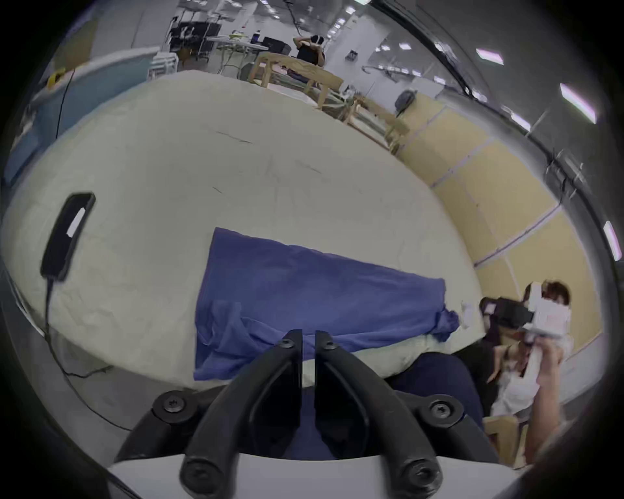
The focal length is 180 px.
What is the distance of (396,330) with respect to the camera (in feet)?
0.969

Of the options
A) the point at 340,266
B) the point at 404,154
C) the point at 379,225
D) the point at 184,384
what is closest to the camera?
the point at 184,384

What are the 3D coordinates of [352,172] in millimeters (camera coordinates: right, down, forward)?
(130, -255, 558)

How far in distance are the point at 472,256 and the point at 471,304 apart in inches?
32.60

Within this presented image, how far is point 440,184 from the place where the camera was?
160.2cm

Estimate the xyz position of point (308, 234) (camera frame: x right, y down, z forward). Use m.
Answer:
(-0.005, -0.028, 0.326)

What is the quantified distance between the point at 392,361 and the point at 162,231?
429 millimetres

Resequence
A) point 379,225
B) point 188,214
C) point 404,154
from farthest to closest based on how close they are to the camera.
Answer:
point 404,154 > point 379,225 > point 188,214

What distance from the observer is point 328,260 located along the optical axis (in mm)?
303

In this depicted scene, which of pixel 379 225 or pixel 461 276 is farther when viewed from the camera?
pixel 461 276

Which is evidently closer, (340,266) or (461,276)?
(340,266)

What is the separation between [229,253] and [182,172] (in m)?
0.181

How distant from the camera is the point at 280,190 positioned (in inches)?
13.59

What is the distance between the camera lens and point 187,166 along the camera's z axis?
26.1 centimetres

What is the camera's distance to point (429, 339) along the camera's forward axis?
14.13 inches

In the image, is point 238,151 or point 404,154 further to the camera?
point 404,154

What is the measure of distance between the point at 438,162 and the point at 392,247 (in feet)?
6.598

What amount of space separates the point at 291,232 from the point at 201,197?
0.522 feet

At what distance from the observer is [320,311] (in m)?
0.254

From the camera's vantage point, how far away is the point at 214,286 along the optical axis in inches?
7.97

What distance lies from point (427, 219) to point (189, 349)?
937 millimetres

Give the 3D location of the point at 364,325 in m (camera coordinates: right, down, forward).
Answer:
(0.084, 0.120, 0.275)

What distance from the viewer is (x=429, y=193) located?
114.9 centimetres
